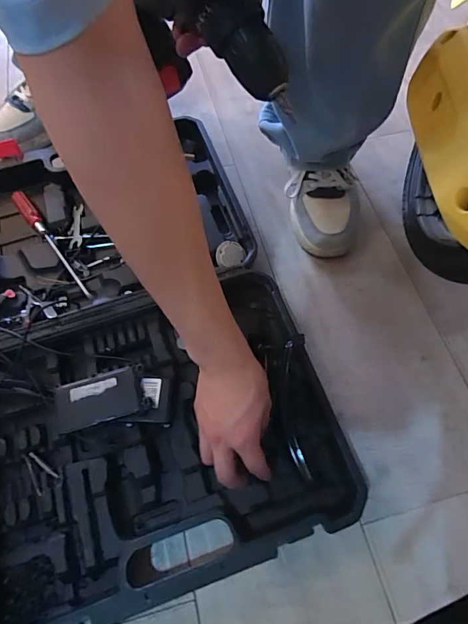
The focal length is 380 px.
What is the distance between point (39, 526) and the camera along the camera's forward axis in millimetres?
432

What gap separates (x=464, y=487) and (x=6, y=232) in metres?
0.75

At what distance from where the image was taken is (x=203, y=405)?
0.40m

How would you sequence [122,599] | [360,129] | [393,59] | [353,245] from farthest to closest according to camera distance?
1. [353,245]
2. [360,129]
3. [393,59]
4. [122,599]

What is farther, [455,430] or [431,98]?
[455,430]

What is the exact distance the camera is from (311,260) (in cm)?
59.4

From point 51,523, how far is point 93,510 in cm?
5.3

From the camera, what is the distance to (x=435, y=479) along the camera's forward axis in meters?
0.45

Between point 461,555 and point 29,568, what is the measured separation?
467 millimetres

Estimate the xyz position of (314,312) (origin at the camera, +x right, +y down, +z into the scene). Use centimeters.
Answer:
(11.8, 0.0, 55.4)

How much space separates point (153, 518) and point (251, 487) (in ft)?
0.38

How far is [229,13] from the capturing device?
26.2 cm

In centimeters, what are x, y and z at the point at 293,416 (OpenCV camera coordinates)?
(7.3, 12.6, 46.3)

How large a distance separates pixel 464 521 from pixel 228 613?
0.28 m

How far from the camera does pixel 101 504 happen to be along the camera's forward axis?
0.43 m

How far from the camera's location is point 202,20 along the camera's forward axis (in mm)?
265

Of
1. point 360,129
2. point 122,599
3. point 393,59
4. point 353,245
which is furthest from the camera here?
point 353,245

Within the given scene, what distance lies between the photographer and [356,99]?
1.515ft

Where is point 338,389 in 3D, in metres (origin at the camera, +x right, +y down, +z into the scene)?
(0.139, 0.102, 0.503)

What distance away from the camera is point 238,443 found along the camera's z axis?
37.5 centimetres

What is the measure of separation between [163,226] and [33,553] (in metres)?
0.39

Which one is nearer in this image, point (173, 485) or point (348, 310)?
point (173, 485)

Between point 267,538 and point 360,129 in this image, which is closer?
point 267,538
